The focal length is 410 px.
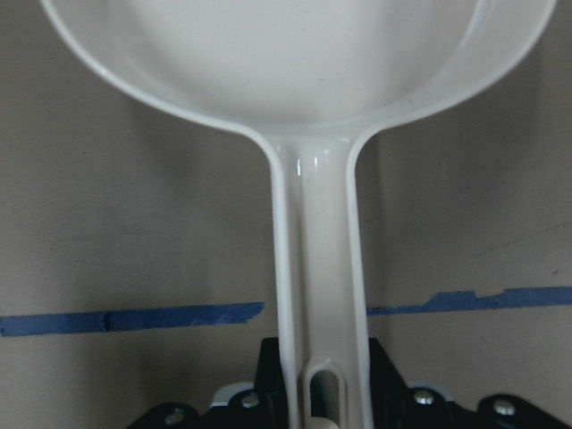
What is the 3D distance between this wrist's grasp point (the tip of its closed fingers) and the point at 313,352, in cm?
2.6

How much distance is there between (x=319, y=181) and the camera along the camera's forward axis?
148 mm

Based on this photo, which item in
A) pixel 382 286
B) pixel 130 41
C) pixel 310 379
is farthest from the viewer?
pixel 382 286

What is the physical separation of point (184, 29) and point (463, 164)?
0.510 ft

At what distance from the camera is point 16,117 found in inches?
7.90

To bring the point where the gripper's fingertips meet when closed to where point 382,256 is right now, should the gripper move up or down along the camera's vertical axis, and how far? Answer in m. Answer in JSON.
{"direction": "up", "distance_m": 0.037}

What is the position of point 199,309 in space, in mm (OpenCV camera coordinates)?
(-44, 47, 207)

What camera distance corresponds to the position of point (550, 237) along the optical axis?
0.22 metres

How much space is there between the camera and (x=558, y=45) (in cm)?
21.8

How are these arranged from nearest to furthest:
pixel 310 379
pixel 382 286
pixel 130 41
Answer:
pixel 310 379
pixel 130 41
pixel 382 286

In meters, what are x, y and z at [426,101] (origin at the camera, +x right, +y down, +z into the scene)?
(0.059, -0.049, 0.177)

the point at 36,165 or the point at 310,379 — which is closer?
the point at 310,379

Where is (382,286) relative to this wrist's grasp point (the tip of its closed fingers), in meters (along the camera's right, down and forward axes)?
(0.036, -0.021, 0.053)

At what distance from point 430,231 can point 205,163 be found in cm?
12.0

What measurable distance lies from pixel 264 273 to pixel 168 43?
12.2cm

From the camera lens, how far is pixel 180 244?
0.676 ft

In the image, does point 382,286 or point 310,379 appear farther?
point 382,286

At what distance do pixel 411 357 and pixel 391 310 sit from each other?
2.7 centimetres

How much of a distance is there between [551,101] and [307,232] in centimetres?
16.5

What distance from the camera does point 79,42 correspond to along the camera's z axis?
171mm

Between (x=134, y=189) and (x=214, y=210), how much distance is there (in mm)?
40

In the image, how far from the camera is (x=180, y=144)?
205mm

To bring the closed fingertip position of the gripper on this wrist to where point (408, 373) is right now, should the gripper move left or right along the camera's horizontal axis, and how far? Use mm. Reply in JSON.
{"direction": "right", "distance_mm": 50}

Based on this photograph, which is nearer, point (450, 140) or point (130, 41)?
point (130, 41)

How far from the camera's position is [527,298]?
8.61 inches

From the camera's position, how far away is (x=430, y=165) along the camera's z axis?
0.21m

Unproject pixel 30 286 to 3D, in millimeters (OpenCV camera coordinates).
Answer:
(-126, 34, 202)
